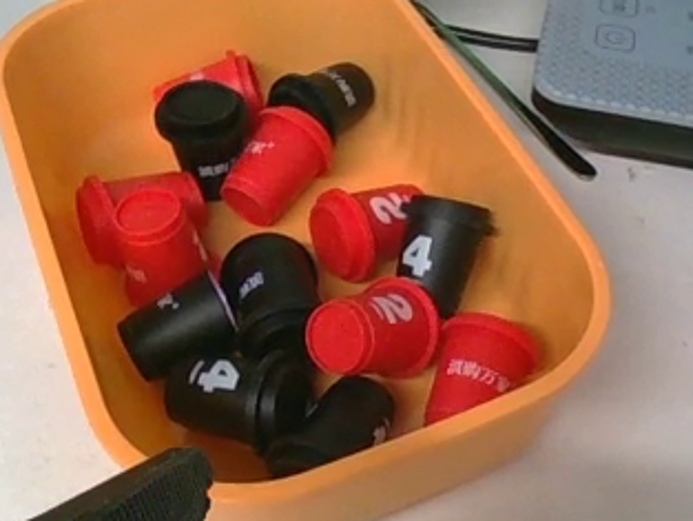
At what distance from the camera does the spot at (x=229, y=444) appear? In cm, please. 29.4
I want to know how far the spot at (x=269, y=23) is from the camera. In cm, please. 39.9
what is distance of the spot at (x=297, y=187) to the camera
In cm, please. 36.4
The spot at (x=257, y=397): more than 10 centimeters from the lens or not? yes
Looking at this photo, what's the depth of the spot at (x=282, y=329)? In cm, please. 29.6
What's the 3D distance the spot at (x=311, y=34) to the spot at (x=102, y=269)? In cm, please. 14.2
